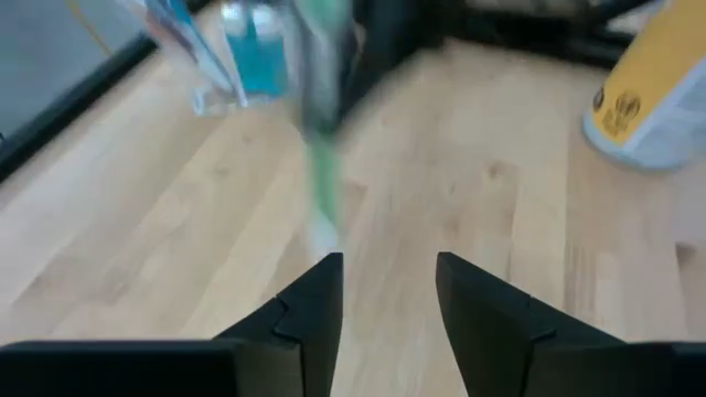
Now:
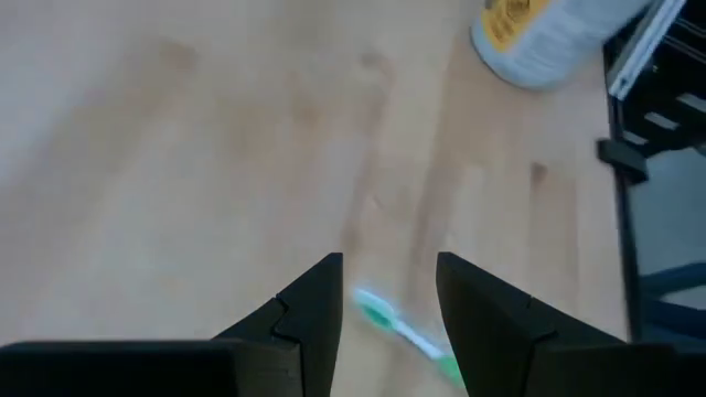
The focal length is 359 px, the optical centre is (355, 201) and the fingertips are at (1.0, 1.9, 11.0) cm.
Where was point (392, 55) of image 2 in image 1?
[514, 161]
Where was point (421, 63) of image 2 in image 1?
[541, 163]
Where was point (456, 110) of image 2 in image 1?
[582, 202]
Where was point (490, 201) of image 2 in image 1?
[633, 286]
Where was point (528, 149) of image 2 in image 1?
[666, 230]
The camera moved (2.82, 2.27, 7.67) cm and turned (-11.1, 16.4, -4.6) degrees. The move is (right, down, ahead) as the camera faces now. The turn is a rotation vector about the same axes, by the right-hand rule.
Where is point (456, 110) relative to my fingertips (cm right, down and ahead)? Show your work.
In image 1: (582, 202)
Lens distortion: small
Without the rotation = (582, 202) rotated by (11.1, -16.4, 4.6) degrees = (461, 148)
Disparity in y = 148 - 110 = 38 px
Pixels from centre = 148 - 201 = -53 px
Depth = (focal length × move down - pixels from centre × move ahead) / disparity = (359 × 2.27 - (-53) × 7.67) / 38 = (814.93 - (-406.51)) / 38 = 1221.44 / 38 = 32.1 cm
Right of the camera = (x - centre x) × depth / focal length = (456 - 355) × 32.1 / 359 = 9.0 cm
Down from the camera = (y - centre y) × depth / focal length = (110 - 201) × 32.1 / 359 = -8.1 cm
From the fingertips = (right, down, depth) - fingertips = (9.0, -8.1, 32.1) - (1.0, 1.9, 11.0) = (8.0, -10.0, 21.1) cm
Between the fingers? no
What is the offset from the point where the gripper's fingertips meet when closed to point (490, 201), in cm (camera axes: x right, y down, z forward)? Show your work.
In image 1: (633, 286)
Lens distortion: small, but there's too little parallax to triangulate reliably
Depth by eye ≈ 28.3 cm
Right of the camera = (x - centre x) × depth / focal length = (490 - 355) × 28.3 / 359 = 10.6 cm
Down from the camera = (y - centre y) × depth / focal length = (201 - 201) × 28.3 / 359 = 0.0 cm
From the fingertips = (right, down, depth) - fingertips = (10.6, 0.0, 28.3) - (1.0, 1.9, 11.0) = (9.6, -1.9, 17.3) cm
Between the fingers? no
